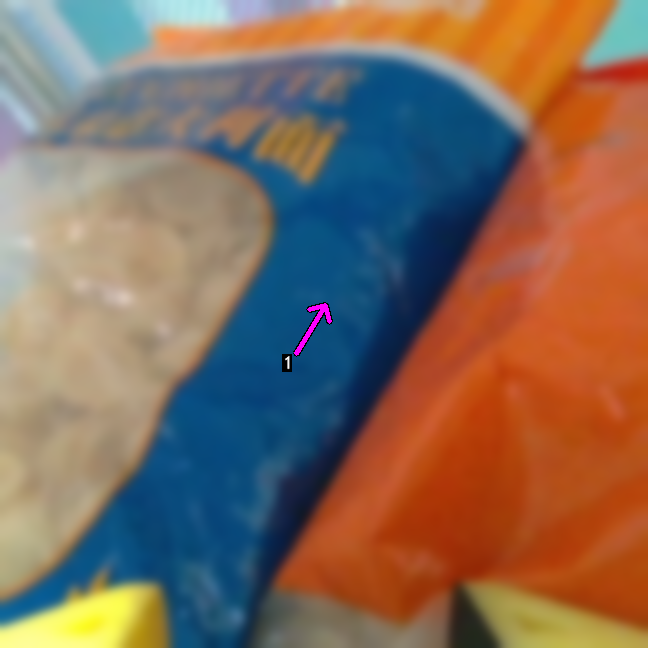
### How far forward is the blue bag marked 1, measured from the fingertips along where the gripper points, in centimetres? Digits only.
6.5

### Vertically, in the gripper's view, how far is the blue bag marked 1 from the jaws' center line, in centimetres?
1.6 up

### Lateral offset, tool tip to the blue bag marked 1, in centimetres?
0.4 to the right

